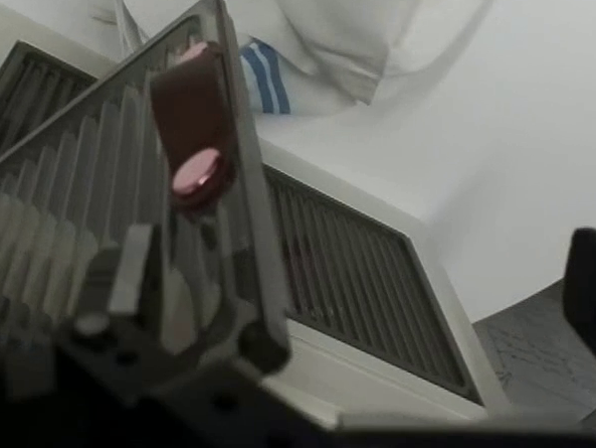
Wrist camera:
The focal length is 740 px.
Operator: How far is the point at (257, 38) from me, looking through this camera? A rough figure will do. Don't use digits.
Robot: five hundred fifty-five millimetres
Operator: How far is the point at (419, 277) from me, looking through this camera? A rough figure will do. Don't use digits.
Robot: six hundred fifty-three millimetres
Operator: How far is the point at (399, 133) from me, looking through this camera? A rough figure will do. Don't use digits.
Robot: seven hundred three millimetres
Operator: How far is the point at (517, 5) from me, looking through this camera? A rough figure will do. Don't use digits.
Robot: six hundred forty-six millimetres
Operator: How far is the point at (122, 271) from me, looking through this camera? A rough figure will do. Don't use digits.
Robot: one hundred thirty-two millimetres
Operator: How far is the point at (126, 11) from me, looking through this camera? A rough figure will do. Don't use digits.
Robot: five hundred forty-three millimetres
